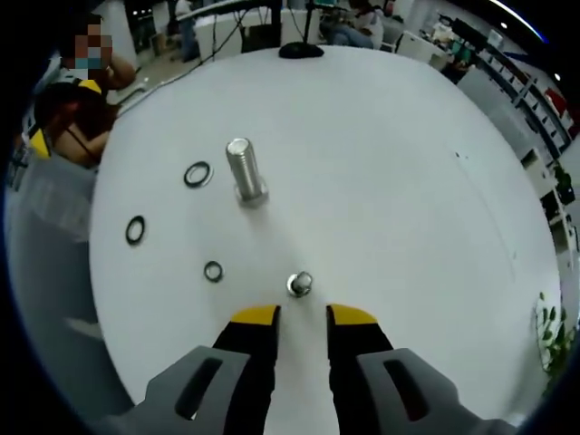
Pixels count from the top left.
Please compute the straight-line distance between the large washer at [197, 174] and the small washer at [214, 272]. Give it in centimetres. Just the number.
11.0
Taking depth into account, what's the distance between the large upright bolt at [245, 172] and the small upright bolt at [298, 285] in centimetres? Just the number.
9.8
How much is the width of the large upright bolt at [245, 172] in centimetres? Just the number.
2.0
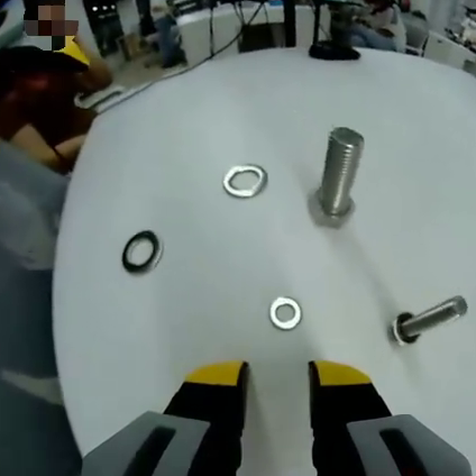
Please compute the straight-line distance between the large bolt at [336, 173] and the small washer at [286, 313]. Give it in centimetres. Just the number.
8.6
How much is the width of the small washer at [286, 313] in centimetres? Just the number.
1.9
